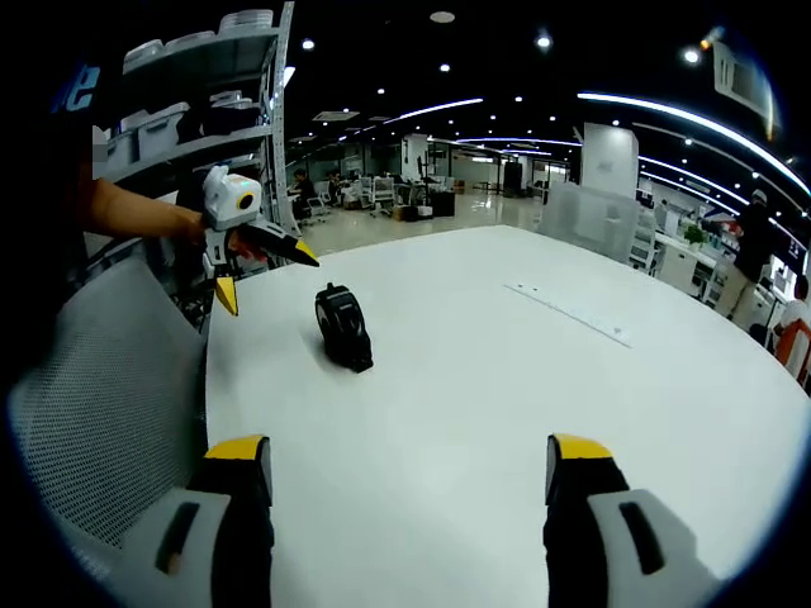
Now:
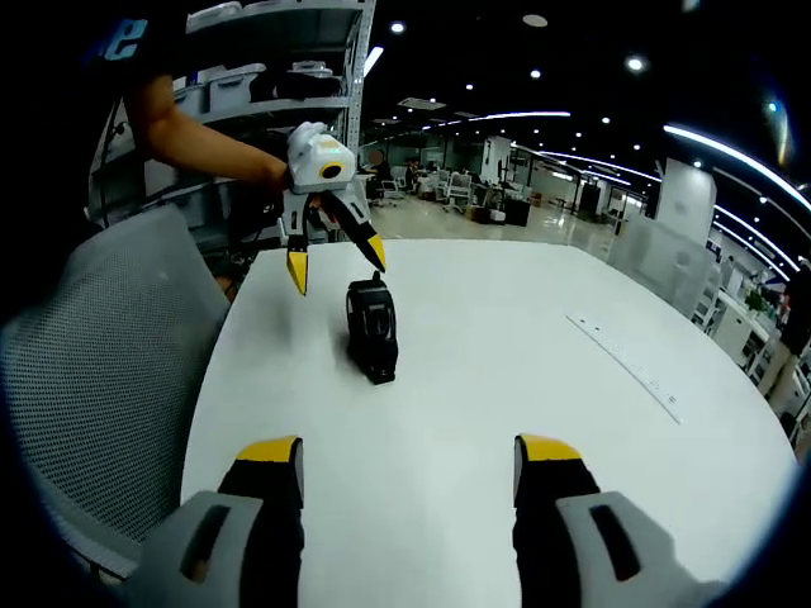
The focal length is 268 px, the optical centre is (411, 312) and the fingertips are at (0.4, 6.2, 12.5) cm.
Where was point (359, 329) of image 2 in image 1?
[334, 330]
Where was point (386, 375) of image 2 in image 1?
[367, 362]
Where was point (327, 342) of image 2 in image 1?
[305, 350]
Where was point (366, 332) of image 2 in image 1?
[342, 330]
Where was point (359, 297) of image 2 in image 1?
[328, 302]
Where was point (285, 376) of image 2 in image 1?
[275, 388]
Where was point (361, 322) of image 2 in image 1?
[335, 322]
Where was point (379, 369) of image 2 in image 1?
[359, 359]
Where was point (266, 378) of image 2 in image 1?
[259, 394]
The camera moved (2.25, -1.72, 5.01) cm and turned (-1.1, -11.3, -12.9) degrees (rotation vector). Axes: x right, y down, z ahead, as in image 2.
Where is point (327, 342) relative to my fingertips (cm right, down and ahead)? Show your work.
In image 1: (305, 350)
Lens distortion: too large to triangulate
Depth by eye ≈ 32.9 cm
Right of the camera ≈ -10.7 cm
Down from the camera ≈ 3.8 cm
Offset = (right, down, depth) − fingertips = (-10.7, 3.8, 32.9) − (0.4, 6.2, 12.5) = (-11.1, -2.4, 20.4) cm
Is that point where the fingertips would close? no
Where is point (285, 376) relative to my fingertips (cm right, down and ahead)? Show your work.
In image 1: (275, 388)
Lens distortion: too large to triangulate
Depth by eye ≈ 27.1 cm
Right of the camera ≈ -14.1 cm
Down from the camera ≈ 7.2 cm
Offset = (right, down, depth) − fingertips = (-14.1, 7.2, 27.1) − (0.4, 6.2, 12.5) = (-14.5, 1.0, 14.6) cm
Is that point where the fingertips would close? no
